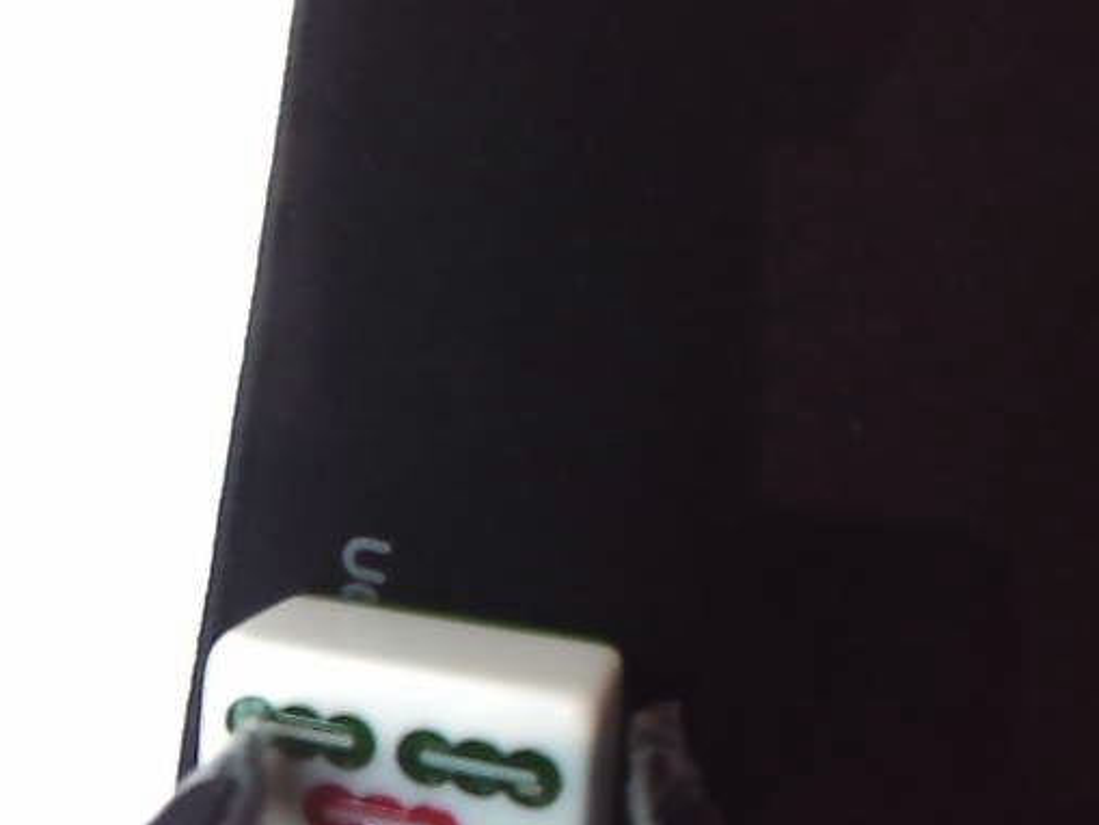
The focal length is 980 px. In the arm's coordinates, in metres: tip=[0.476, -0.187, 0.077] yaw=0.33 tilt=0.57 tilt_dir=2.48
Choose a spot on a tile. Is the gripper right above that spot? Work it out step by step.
Tile: at (409, 769)
Going straight down, the gripper lands at: (457, 758)
Offset right in the image ~ -0.005 m
Offset up in the image ~ -0.002 m
Image right, in the arm's axes = (cos(yaw), sin(yaw)) = (cos(0.33), sin(0.33)) = (0.946, 0.324)
Image up, in the arm's axes = (-sin(yaw), cos(yaw)) = (-0.324, 0.946)
Move = offset right * image right + offset up * image up = -0.005 * (0.946, 0.324) + (-0.002) * (-0.324, 0.946) = (-0.004, -0.004) m
Goal = tip + move = (0.476, -0.187) + (-0.004, -0.004) = (0.472, -0.191) m
Length of the move = sqrt((-0.004)**2 + (-0.004)**2) = 0.006 m
Lined up (within 0.02 m)? 0.006 < 0.02, so yes
